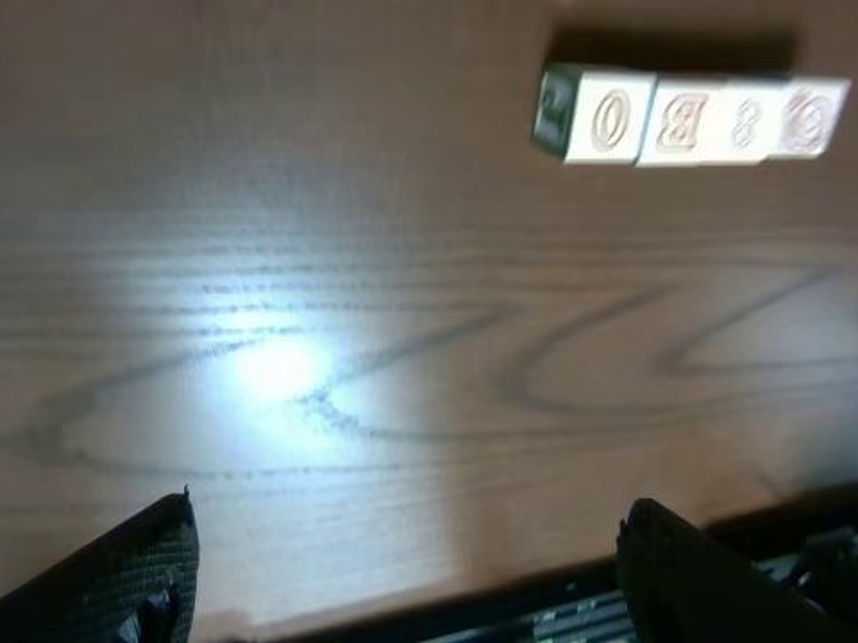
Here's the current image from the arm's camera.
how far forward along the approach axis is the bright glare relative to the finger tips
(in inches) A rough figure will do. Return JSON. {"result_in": 6}
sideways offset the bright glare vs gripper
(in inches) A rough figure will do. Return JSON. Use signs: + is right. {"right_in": -2}
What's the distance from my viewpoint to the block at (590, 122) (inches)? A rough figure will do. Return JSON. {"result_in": 8}
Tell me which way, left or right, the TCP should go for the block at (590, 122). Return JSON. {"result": "right"}
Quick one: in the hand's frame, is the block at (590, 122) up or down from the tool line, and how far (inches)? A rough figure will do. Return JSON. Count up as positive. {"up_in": 2}
